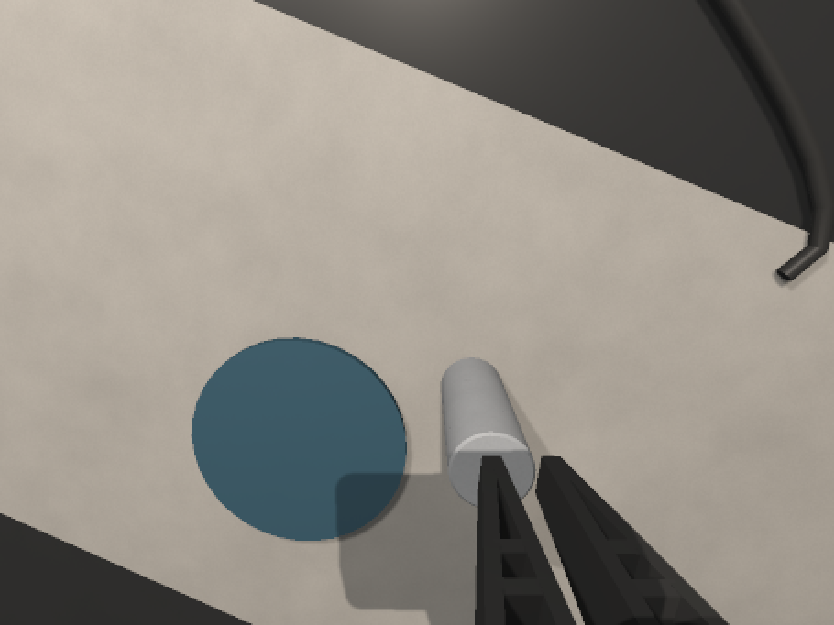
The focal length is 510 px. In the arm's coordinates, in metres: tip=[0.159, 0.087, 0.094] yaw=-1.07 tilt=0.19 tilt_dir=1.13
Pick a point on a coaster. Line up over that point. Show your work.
Coaster: at (299, 438)
Spot straight below the gripper: (477, 351)
Gap right in the picture ≈ -0.069 m
Gap up in the picture ≈ -0.039 m
Picture right, in the arm's axes = (cos(yaw), sin(yaw)) = (cos(-1.07), sin(-1.07)) = (0.480, -0.877)
Picture up, in the arm's axes = (-sin(yaw), cos(yaw)) = (0.877, 0.480)
Move = gap right × picture right + gap up × picture up = -0.069 × (0.480, -0.877) + (-0.039) × (0.877, 0.480) = (-0.067, 0.042) m
Target = tip + move = (0.159, 0.087) + (-0.067, 0.042) = (0.092, 0.129) m
Length of the move = √((-0.067)² + 0.042²) = 0.079 m
Lined up before the move (within 0.02 m)? 0.079 ≥ 0.02, so no
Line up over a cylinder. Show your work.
Cylinder: at (481, 427)
Spot straight below the gripper: (477, 351)
Gap right in the picture ≈ -0.005 m
Gap up in the picture ≈ -0.003 m
Picture right, in the arm's axes = (cos(yaw), sin(yaw)) = (cos(-1.07), sin(-1.07)) = (0.480, -0.877)
Picture up, in the arm's axes = (-sin(yaw), cos(yaw)) = (0.877, 0.480)
Move = gap right × picture right + gap up × picture up = -0.005 × (0.480, -0.877) + (-0.003) × (0.877, 0.480) = (-0.005, 0.003) m
Target = tip + move = (0.159, 0.087) + (-0.005, 0.003) = (0.154, 0.090) m
Length of the move = √((-0.005)² + 0.003²) = 0.006 m
Lined up before the move (within 0.02 m)? 0.006 < 0.02, so yes
